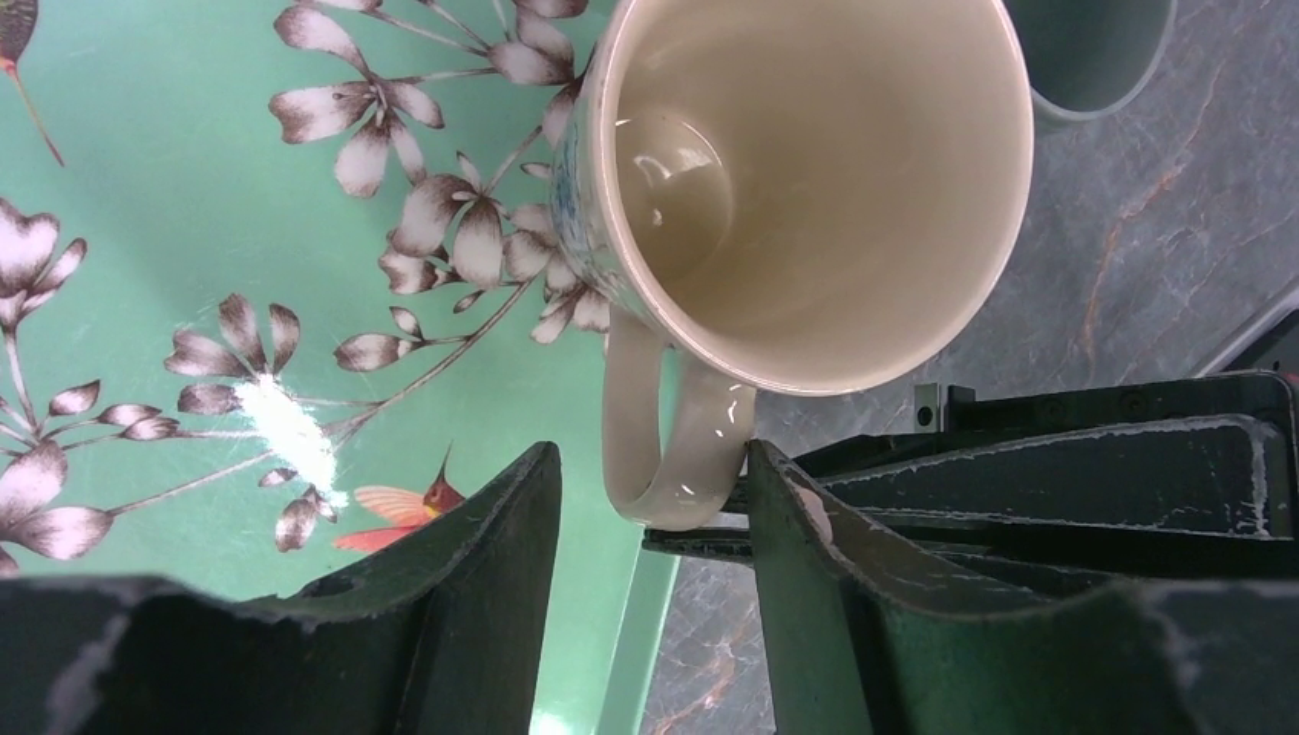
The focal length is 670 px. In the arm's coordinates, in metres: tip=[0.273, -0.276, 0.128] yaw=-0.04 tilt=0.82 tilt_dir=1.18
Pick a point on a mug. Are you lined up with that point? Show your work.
Mug: pixel (1094, 42)
Going straight down, the gripper lands at: (553, 383)
Offset right in the image ≈ 0.196 m
Offset up in the image ≈ 0.127 m
Image right, in the arm's axes = (cos(yaw), sin(yaw)) = (cos(-0.04), sin(-0.04)) = (0.999, -0.040)
Image up, in the arm's axes = (-sin(yaw), cos(yaw)) = (0.040, 0.999)
Move = offset right * image right + offset up * image up = 0.196 * (0.999, -0.040) + 0.127 * (0.040, 0.999) = (0.201, 0.119) m
Target = tip + move = (0.273, -0.276) + (0.201, 0.119) = (0.474, -0.157) m
Distance to move = sqrt(0.201^2 + 0.119^2) = 0.234 m
Lined up (within 0.02 m)? 0.234 >= 0.02, so no
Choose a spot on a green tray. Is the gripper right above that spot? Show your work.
Green tray: pixel (299, 322)
Going straight down, the gripper lands at: (553, 383)
Offset right in the image ≈ -0.085 m
Offset up in the image ≈ 0.027 m
Image right, in the arm's axes = (cos(yaw), sin(yaw)) = (cos(-0.04), sin(-0.04)) = (0.999, -0.040)
Image up, in the arm's axes = (-sin(yaw), cos(yaw)) = (0.040, 0.999)
Move = offset right * image right + offset up * image up = -0.085 * (0.999, -0.040) + 0.027 * (0.040, 0.999) = (-0.084, 0.030) m
Target = tip + move = (0.273, -0.276) + (-0.084, 0.030) = (0.189, -0.246) m
Distance to move = sqrt((-0.084)^2 + 0.030^2) = 0.089 m
Lined up (within 0.02 m)? 0.089 >= 0.02, so no
